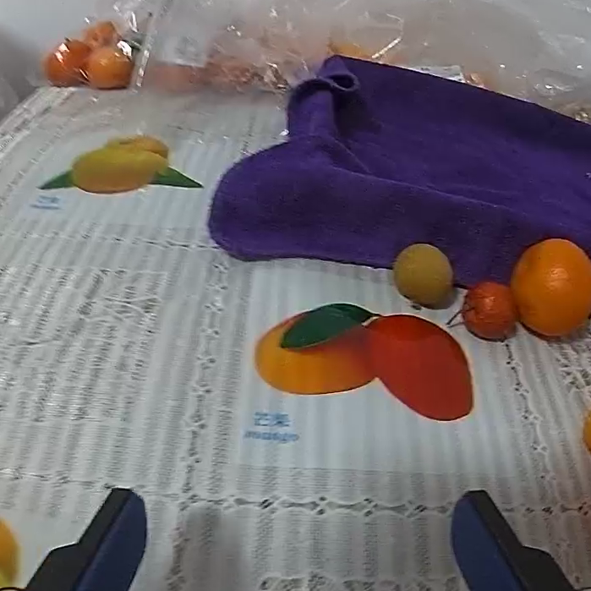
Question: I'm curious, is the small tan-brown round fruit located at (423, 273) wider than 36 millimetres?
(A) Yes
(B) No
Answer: (B) No

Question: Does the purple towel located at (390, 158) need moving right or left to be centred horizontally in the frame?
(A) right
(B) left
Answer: (B) left

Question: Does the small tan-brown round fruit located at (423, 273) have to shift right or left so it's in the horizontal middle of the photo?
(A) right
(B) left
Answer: (B) left

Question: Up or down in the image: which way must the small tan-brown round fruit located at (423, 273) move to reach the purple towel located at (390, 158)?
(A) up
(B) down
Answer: (A) up

